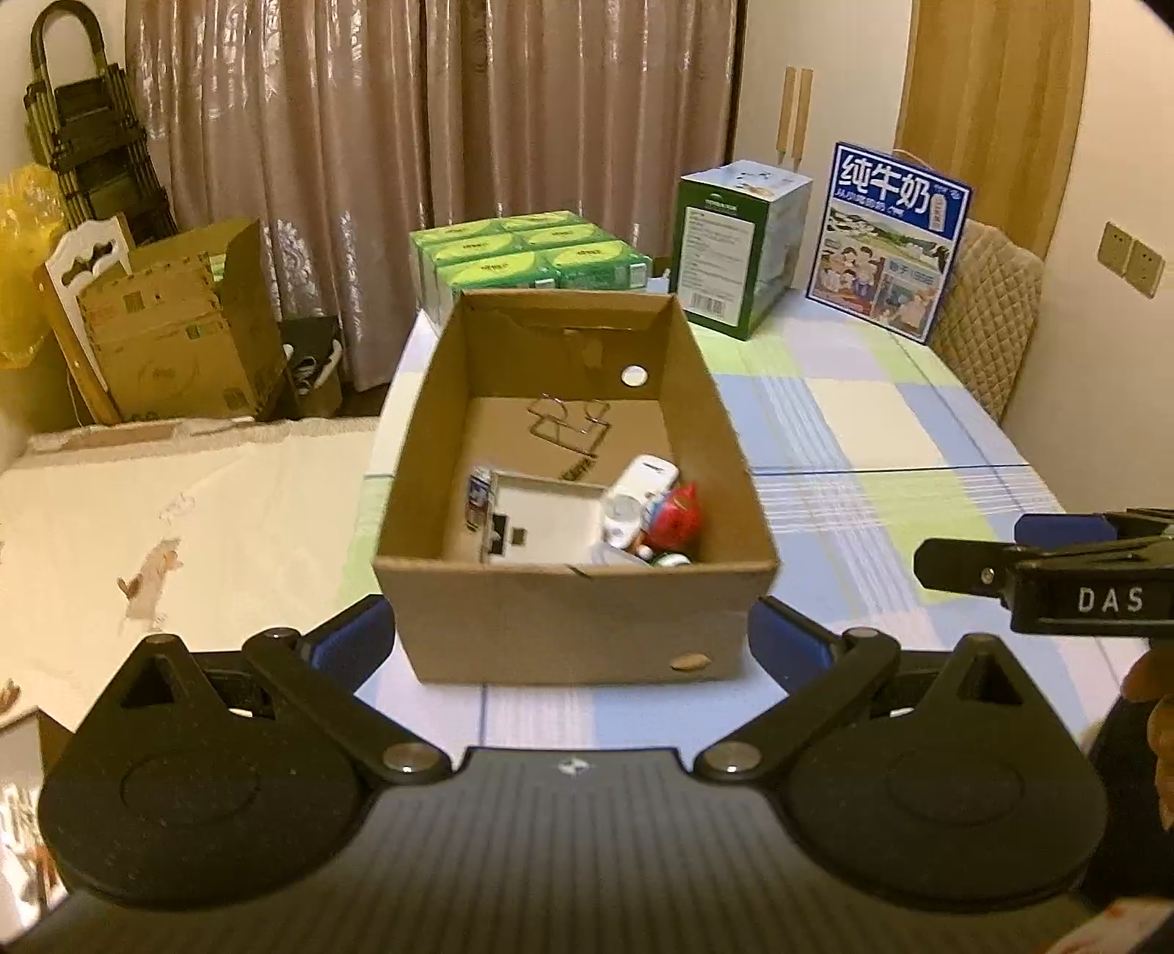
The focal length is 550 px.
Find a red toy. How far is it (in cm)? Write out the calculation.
Position in the image: (674, 518)
Edge pixels: (668, 551), (680, 486)
Span in the image = √((680 - 668)² + (551 - 486)²) = 66 px
True span ≈ 4.9 cm
Depth = focal length · true span / span in the image = 550 · 4.9 / 66 = 40.8 cm
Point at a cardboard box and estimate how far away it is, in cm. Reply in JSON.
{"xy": [470, 621], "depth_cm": 29.1}
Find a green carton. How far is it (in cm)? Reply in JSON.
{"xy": [609, 266], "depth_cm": 65.3}
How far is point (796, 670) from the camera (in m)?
0.10
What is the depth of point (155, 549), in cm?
73.5
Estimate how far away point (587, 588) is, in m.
0.27
